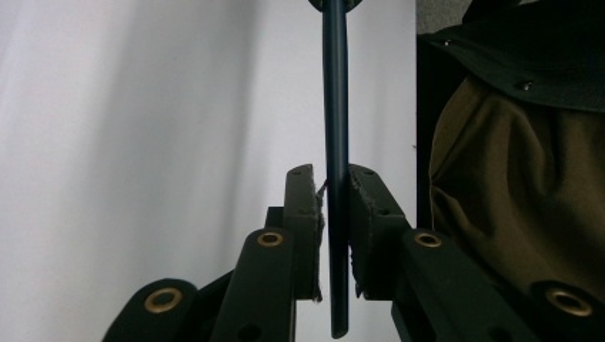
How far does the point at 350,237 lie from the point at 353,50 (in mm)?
179

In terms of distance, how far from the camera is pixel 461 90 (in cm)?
34.0

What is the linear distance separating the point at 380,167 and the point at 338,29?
0.144 meters

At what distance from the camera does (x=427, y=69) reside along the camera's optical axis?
1.237 ft

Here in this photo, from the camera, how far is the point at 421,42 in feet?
1.273

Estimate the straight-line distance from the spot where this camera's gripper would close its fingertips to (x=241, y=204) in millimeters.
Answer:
102

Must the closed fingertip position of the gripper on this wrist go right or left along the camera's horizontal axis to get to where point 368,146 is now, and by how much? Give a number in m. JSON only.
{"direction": "right", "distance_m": 0.037}

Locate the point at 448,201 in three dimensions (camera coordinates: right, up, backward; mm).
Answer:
(150, -32, -318)

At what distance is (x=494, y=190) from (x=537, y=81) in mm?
124

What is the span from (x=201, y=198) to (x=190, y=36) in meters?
0.118

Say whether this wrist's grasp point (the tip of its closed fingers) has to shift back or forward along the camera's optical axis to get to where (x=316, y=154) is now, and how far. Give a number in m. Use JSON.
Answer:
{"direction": "forward", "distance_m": 0.100}

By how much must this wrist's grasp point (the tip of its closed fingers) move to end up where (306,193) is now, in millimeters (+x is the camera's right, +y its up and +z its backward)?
(-9, 1, 23)

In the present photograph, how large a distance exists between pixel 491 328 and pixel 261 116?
0.616 feet

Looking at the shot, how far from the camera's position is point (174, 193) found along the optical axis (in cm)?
19.9

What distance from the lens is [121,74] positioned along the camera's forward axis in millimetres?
211

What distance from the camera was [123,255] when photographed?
18.8 centimetres

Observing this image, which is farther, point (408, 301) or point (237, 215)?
point (237, 215)

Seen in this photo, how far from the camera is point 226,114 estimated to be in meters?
0.213

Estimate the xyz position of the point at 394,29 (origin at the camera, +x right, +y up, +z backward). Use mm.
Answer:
(72, 111, -241)

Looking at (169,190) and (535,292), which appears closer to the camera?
(535,292)

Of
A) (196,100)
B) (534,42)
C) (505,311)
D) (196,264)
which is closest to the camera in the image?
(505,311)

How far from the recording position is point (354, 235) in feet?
0.294

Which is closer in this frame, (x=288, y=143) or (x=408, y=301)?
(x=408, y=301)

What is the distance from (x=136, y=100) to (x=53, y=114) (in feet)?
0.171

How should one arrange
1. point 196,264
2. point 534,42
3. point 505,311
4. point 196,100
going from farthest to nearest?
point 534,42 → point 196,100 → point 196,264 → point 505,311

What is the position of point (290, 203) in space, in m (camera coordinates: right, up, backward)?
(-0.003, -0.009, -0.086)

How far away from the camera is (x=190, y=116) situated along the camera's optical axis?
0.210 meters
